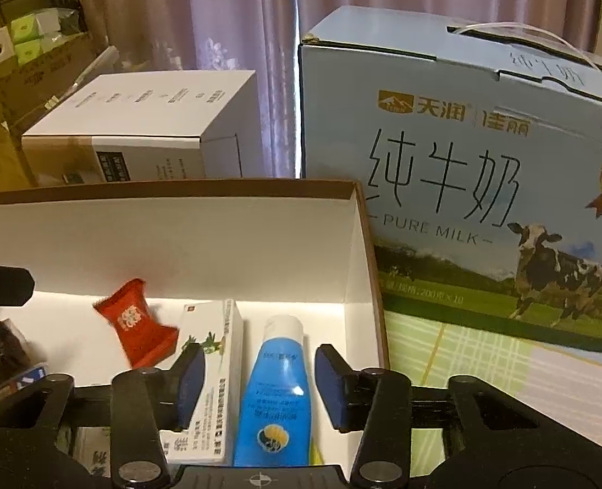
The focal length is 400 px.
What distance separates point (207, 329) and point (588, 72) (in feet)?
0.99

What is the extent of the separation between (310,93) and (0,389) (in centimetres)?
29.1

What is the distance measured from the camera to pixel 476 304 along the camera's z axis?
28.9 centimetres

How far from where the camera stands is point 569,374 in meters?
0.27

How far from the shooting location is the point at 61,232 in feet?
0.91

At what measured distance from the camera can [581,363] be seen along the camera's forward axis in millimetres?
276

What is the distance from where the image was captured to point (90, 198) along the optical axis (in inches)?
10.16

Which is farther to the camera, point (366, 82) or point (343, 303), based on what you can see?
point (343, 303)

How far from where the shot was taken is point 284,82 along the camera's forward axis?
49.65 inches

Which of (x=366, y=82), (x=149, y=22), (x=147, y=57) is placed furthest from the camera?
(x=147, y=57)

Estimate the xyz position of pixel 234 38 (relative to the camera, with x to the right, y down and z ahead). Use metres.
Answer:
(-0.211, -0.702, 1.257)

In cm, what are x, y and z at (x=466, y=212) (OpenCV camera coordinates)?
(10.3, -2.0, 24.0)

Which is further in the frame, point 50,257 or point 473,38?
point 50,257

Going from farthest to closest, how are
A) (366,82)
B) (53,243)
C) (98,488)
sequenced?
(53,243)
(366,82)
(98,488)

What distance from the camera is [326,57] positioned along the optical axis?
0.20 meters

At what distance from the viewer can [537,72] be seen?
0.587 ft

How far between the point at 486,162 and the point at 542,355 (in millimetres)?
179

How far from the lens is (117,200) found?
25.9cm

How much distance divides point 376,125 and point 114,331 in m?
0.25

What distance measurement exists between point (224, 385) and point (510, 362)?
0.22 metres

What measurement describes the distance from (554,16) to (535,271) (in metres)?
0.93

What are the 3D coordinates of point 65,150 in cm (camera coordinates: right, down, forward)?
(-19.1, -7.9, 29.0)

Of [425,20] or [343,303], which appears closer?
[425,20]
